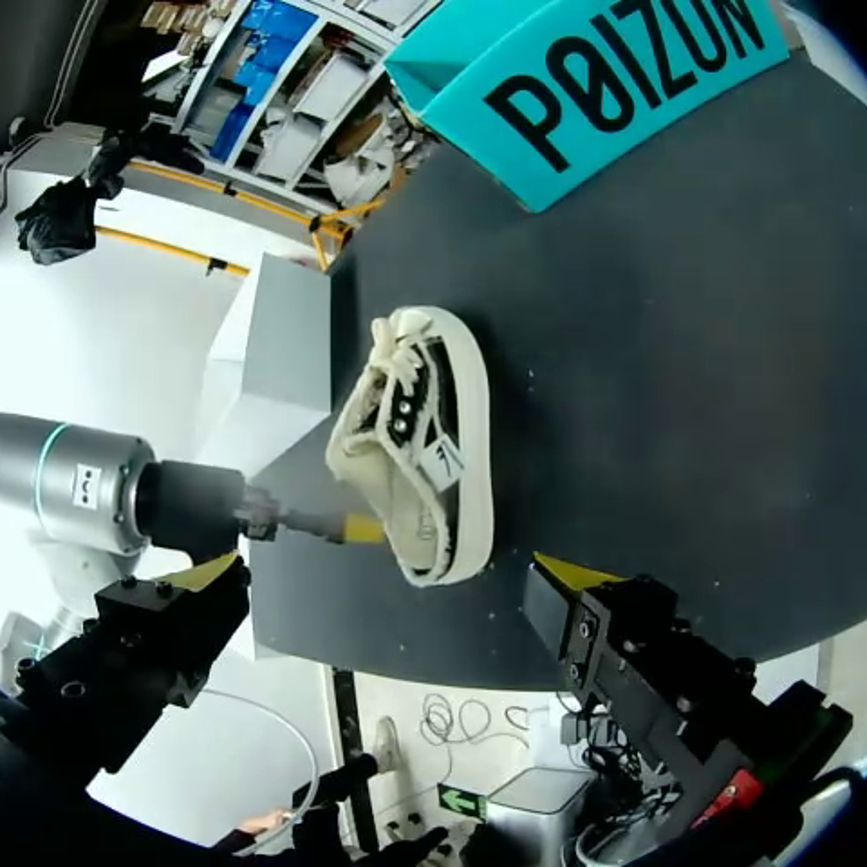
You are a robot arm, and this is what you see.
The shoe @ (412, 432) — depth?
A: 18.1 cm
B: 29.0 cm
B: 29.0 cm
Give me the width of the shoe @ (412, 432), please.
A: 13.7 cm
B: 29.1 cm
A: 13.7 cm
